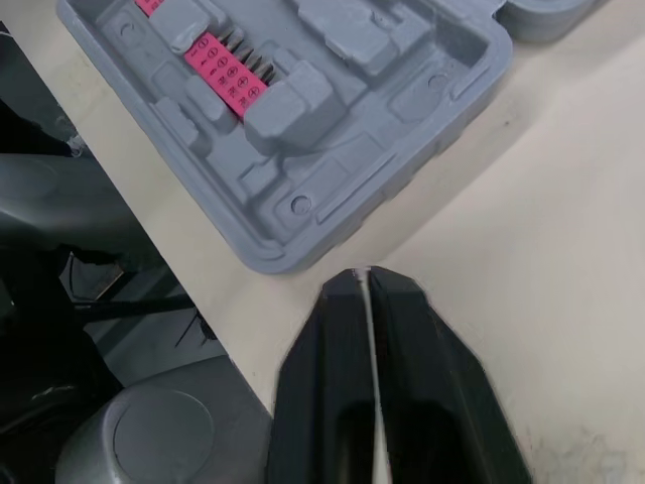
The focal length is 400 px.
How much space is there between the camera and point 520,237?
0.435 ft

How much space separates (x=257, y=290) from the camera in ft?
0.501

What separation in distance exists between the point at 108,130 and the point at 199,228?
79 millimetres

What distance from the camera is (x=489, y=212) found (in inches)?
5.39

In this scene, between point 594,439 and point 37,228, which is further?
point 37,228

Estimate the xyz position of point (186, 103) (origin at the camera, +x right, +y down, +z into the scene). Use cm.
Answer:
(-5.9, -6.0, 17.0)

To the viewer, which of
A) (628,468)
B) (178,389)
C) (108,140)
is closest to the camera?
(628,468)

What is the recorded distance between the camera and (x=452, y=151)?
0.478 feet

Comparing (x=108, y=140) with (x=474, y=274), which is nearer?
(x=474, y=274)

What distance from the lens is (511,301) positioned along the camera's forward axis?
13.0 centimetres

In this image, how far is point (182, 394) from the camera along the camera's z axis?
0.231 metres

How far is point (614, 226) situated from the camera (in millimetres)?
126

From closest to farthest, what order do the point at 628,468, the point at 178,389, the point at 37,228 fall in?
the point at 628,468 < the point at 178,389 < the point at 37,228

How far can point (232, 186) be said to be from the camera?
156 millimetres

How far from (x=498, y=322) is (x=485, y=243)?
26 mm

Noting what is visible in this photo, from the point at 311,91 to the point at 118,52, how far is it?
112mm

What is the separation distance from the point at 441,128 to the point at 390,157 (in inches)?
0.76

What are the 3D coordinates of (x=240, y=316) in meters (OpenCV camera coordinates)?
(-0.032, 0.028, 0.152)

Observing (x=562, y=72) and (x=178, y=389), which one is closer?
(x=562, y=72)

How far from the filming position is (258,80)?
0.520 ft

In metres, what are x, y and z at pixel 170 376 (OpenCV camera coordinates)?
(-0.096, 0.083, 0.246)

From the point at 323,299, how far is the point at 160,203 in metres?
0.124

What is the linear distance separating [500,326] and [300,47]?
0.133m
